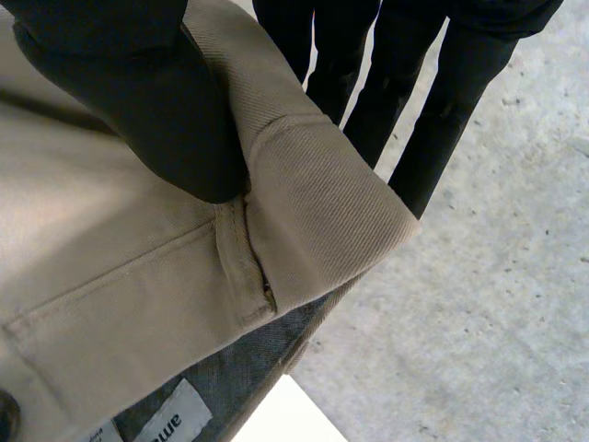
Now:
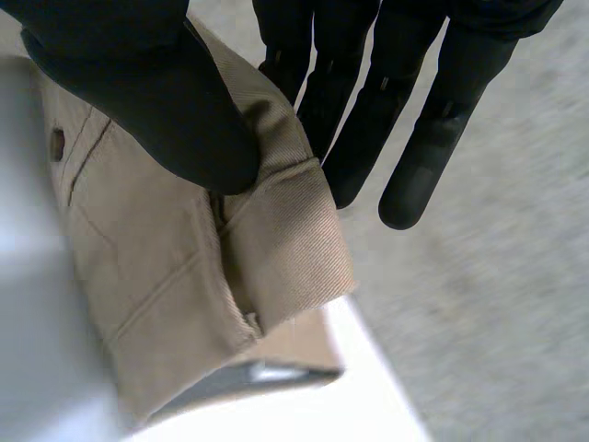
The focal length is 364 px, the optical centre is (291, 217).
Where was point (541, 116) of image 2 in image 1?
[452, 229]
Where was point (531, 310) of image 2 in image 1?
[509, 409]
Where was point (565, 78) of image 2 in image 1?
[459, 195]
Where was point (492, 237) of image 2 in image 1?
[449, 344]
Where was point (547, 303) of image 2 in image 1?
[520, 398]
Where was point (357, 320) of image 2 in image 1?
out of view
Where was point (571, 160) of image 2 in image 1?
[490, 261]
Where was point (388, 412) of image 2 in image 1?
out of view
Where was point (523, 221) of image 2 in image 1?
[470, 324]
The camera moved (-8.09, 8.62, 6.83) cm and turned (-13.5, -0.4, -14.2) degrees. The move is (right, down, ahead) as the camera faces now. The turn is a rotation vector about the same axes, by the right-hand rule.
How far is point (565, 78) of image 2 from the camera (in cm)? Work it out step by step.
Same point in image 1: (459, 195)
Lens distortion: small
Corrected for the turn = (459, 195) rotated by (13.5, 0.4, 14.2) degrees = (478, 151)
Shift in x = 478 - 565 = -87 px
Pixels from centre = 478 - 291 = 187 px
Depth = (focal length * move right - pixels from centre * move ahead) / shift = (364 * (-8.09) - 187 * 6.83) / (-87) = (-2944.76 - 1277.21) / (-87) = -4221.97 / (-87) = 48.5 cm
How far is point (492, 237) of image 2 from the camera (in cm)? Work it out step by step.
Same point in image 1: (449, 344)
Lens distortion: small
Corrected for the turn = (449, 344) rotated by (13.5, 0.4, 14.2) degrees = (418, 287)
Shift in x = 418 - 492 = -74 px
Pixels from centre = 418 - 291 = 127 px
Depth = (focal length * move right - pixels from centre * move ahead) / shift = (364 * (-8.09) - 127 * 6.83) / (-74) = (-2944.76 - 867.41) / (-74) = -3812.17 / (-74) = 51.5 cm
